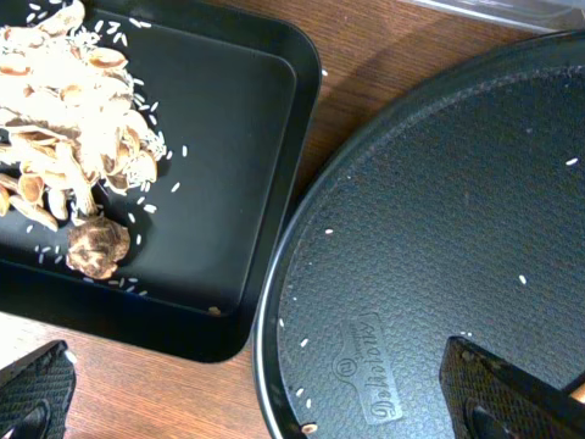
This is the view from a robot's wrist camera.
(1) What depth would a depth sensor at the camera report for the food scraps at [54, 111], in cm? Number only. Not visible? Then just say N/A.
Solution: 22.3
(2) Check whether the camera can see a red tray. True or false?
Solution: False.
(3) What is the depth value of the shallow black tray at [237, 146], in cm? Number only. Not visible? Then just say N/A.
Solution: 24.1
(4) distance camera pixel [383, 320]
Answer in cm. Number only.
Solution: 26.6
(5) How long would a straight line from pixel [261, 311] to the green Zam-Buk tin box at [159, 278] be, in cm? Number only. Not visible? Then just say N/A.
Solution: N/A
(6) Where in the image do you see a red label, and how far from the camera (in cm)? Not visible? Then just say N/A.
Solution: N/A
